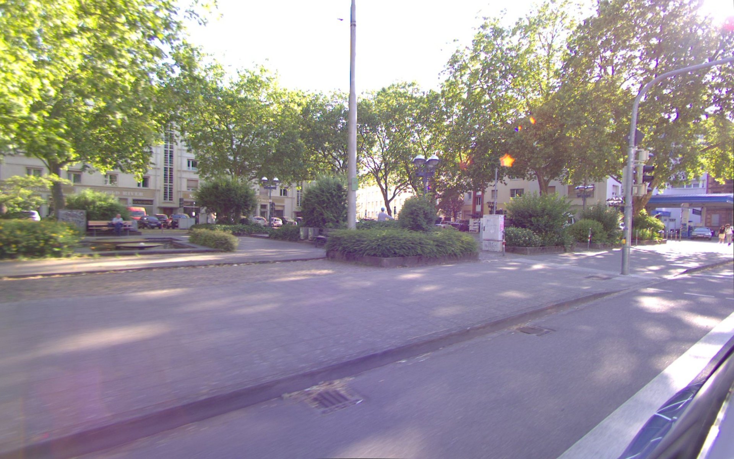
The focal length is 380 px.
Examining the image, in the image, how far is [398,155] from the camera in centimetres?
4708

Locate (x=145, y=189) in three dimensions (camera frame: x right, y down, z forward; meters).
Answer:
(-30.39, -4.80, 53.26)

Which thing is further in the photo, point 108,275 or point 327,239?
point 327,239

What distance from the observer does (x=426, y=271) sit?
9.55 meters

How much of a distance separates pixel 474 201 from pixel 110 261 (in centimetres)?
6331

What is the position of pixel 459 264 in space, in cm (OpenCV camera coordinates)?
(289, 113, 1126)

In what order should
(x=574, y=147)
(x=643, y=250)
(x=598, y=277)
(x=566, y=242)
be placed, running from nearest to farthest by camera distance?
1. (x=598, y=277)
2. (x=566, y=242)
3. (x=643, y=250)
4. (x=574, y=147)

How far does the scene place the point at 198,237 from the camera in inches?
588

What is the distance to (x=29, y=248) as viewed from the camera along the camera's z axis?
10.1 meters

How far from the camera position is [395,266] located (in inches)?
411

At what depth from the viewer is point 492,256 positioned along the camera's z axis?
45.8 feet

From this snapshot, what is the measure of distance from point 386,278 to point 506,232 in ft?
33.7

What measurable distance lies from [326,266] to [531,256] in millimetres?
8490

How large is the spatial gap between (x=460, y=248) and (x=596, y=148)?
18152mm

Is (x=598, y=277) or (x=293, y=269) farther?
(x=598, y=277)

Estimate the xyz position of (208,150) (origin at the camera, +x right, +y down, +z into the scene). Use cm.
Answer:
(-1766, -826, 4371)

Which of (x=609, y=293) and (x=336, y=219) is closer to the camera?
(x=609, y=293)

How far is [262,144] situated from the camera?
37.7m

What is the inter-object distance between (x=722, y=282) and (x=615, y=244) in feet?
43.5

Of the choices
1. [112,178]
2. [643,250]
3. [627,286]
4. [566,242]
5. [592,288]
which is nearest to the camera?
[592,288]

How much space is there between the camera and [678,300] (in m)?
7.36

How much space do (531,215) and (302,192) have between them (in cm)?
1135

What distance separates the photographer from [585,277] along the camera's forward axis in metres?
9.74
